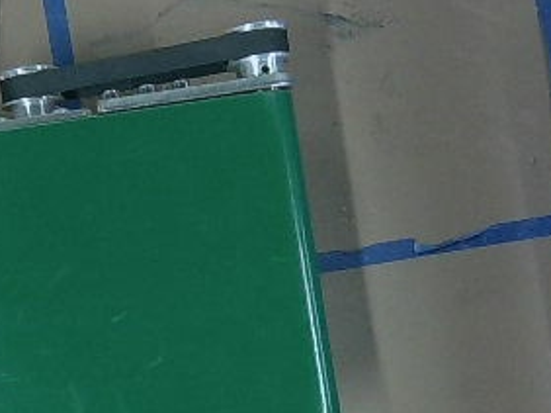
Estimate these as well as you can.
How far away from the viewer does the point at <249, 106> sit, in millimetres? 373 mm
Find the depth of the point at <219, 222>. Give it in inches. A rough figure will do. 15 in
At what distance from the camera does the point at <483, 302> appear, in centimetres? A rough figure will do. 46 cm
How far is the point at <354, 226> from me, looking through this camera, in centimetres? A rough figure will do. 45 cm
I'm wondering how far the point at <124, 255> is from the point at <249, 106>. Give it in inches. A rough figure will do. 3 in
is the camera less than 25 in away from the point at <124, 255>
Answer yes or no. yes
